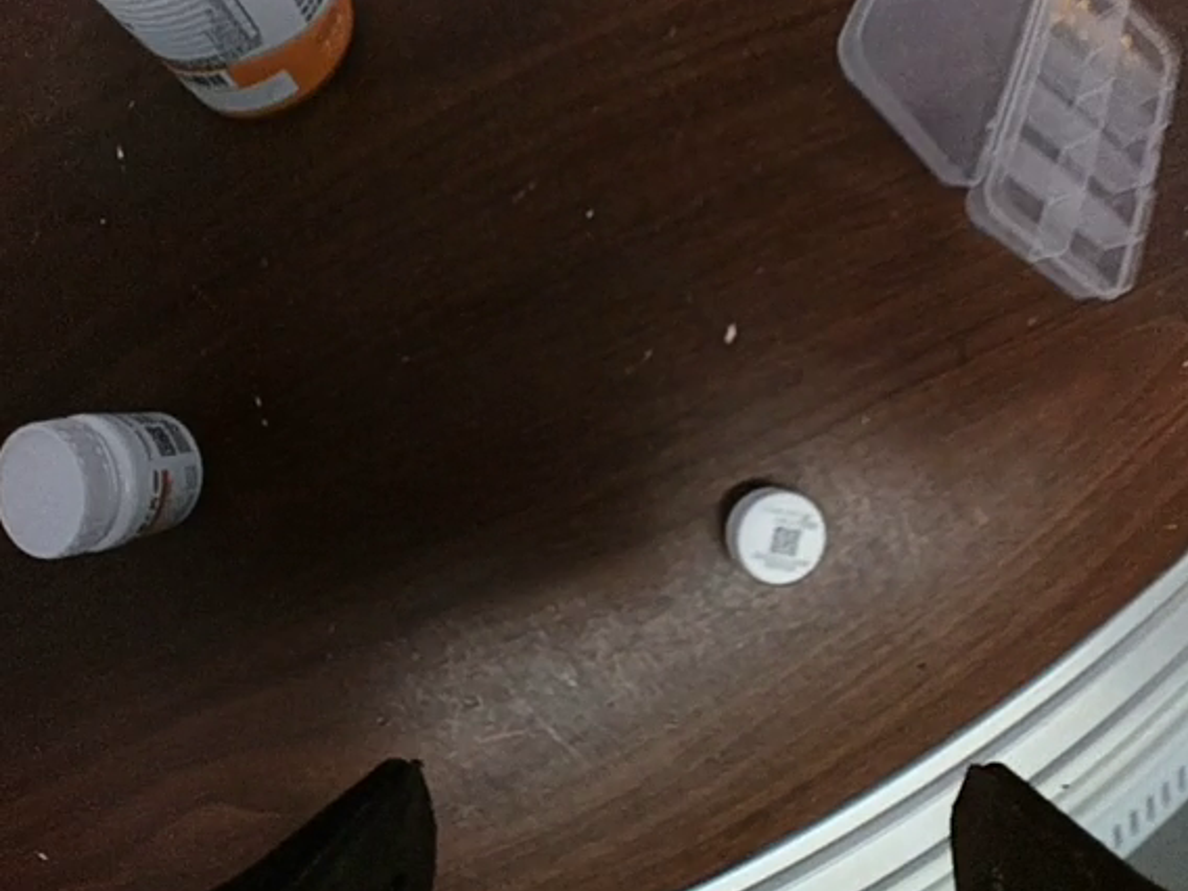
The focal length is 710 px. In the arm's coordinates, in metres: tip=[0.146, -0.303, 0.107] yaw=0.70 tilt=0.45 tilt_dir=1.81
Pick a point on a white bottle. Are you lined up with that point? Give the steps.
White bottle: at (90, 482)
Spot straight below the gripper: (618, 626)
Gap right in the picture ≈ -0.121 m
Gap up in the picture ≈ 0.044 m
Picture right, in the arm's axes = (cos(yaw), sin(yaw)) = (cos(0.70), sin(0.70)) = (0.765, 0.644)
Picture up, in the arm's axes = (-sin(yaw), cos(yaw)) = (-0.644, 0.765)
Move = gap right · picture right + gap up · picture up = -0.121 · (0.765, 0.644) + 0.044 · (-0.644, 0.765) = (-0.121, -0.044) m
Target = tip + move = (0.146, -0.303) + (-0.121, -0.044) = (0.025, -0.347) m
Length of the move = √((-0.121)² + (-0.044)²) = 0.129 m
Lined up (within 0.02 m)? 0.129 ≥ 0.02, so no
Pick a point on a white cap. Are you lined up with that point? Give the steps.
White cap: at (774, 528)
Spot straight below the gripper: (618, 626)
Gap right in the picture ≈ 0.042 m
Gap up in the picture ≈ 0.029 m
Picture right, in the arm's axes = (cos(yaw), sin(yaw)) = (cos(0.70), sin(0.70)) = (0.765, 0.644)
Picture up, in the arm's axes = (-sin(yaw), cos(yaw)) = (-0.644, 0.765)
Move = gap right · picture right + gap up · picture up = 0.042 · (0.765, 0.644) + 0.029 · (-0.644, 0.765) = (0.013, 0.049) m
Target = tip + move = (0.146, -0.303) + (0.013, 0.049) = (0.159, -0.254) m
Length of the move = √(0.013² + 0.049²) = 0.051 m
Lined up (within 0.02 m)? 0.051 ≥ 0.02, so no
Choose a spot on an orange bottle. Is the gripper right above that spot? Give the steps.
Orange bottle: at (239, 5)
Spot straight below the gripper: (618, 626)
Gap right in the picture ≈ -0.092 m
Gap up in the picture ≈ 0.145 m
Picture right, in the arm's axes = (cos(yaw), sin(yaw)) = (cos(0.70), sin(0.70)) = (0.765, 0.644)
Picture up, in the arm's axes = (-sin(yaw), cos(yaw)) = (-0.644, 0.765)
Move = gap right · picture right + gap up · picture up = -0.092 · (0.765, 0.644) + 0.145 · (-0.644, 0.765) = (-0.164, 0.052) m
Target = tip + move = (0.146, -0.303) + (-0.164, 0.052) = (-0.018, -0.251) m
Length of the move = √((-0.164)² + 0.052²) = 0.172 m
Lined up (within 0.02 m)? 0.172 ≥ 0.02, so no
